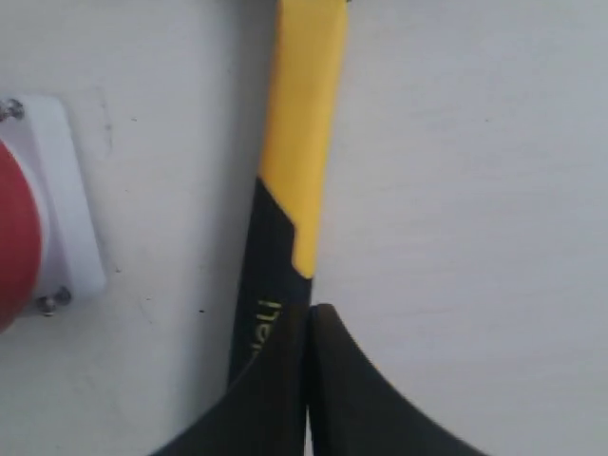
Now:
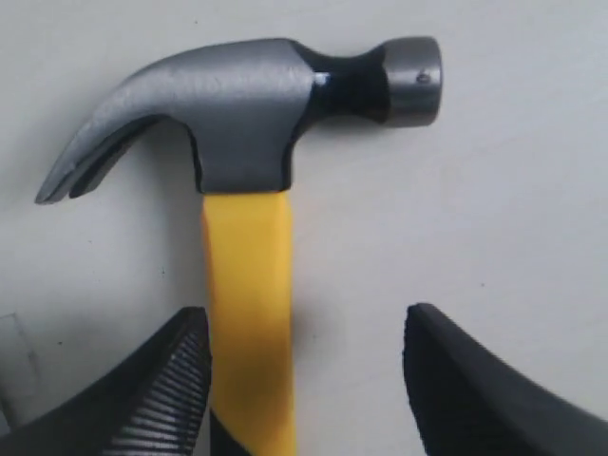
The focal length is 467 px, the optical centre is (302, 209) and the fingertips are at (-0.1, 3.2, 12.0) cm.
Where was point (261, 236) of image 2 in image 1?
[323, 30]
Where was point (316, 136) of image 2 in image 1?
out of view
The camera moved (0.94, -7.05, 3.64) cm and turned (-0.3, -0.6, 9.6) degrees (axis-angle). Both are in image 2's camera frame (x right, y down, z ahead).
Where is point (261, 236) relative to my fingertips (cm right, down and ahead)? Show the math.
In image 1: (323, 30)
Lens distortion: small
Corrected for the turn = (323, 30) rotated by (0.3, 0.6, -9.6) degrees = (298, 26)
Disparity in y = 26 - 236 = -210 px
Pixels from centre = 26 - 209 = -183 px
Depth = (focal length · move down - pixels from centre · move ahead) / disparity = (467 · (-7.05) - (-183) · 3.64) / (-210) = (-3292.35 - (-666.12)) / (-210) = -2626.23 / (-210) = 12.5 cm
Right of the camera = (x - centre x) · depth / focal length = (261 - 302) · 12.5 / 467 = -1.1 cm
Down from the camera = (y - centre y) · depth / focal length = (236 - 209) · 12.5 / 467 = 0.7 cm
From the fingertips = (right, down, depth) - fingertips = (-1.1, 0.7, 12.5) - (-0.1, 3.2, 12.0) = (-1.0, -2.5, 0.5) cm
Is that point where the fingertips would close? no
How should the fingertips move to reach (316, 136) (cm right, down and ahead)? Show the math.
In image 1: out of view, so can't triangulate
Depth by eye ≈ 14.6 cm
Right of the camera = (x - centre x) · depth / focal length = (316 - 302) · 14.6 / 467 = 0.4 cm
Down from the camera = (y - centre y) · depth / focal length = (136 - 209) · 14.6 / 467 = -2.3 cm
From the fingertips = (right, down, depth) - fingertips = (0.4, -2.3, 14.6) - (-0.1, 3.2, 12.0) = (0.5, -5.5, 2.6) cm
Is that point where the fingertips would close? no
